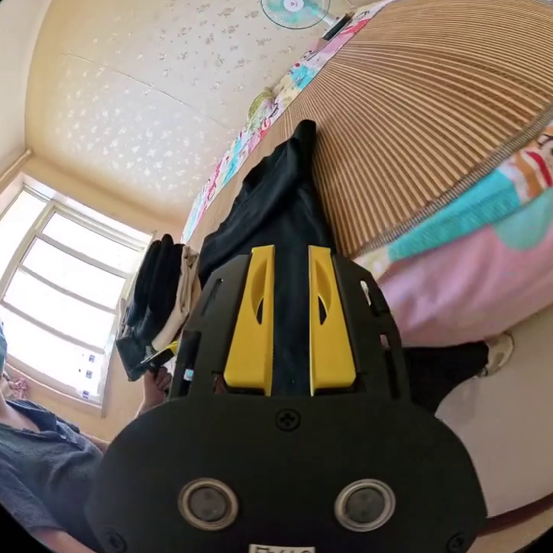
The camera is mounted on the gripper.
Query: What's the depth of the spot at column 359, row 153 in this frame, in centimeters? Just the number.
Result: 25.6
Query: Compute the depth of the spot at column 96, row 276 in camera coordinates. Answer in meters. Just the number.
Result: 1.752
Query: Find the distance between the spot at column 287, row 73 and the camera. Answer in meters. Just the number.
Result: 1.016
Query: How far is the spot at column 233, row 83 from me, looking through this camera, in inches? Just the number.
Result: 43.2
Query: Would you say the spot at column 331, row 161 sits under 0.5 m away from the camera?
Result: Yes.
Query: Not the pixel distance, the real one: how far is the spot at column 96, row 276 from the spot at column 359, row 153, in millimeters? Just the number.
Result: 2479
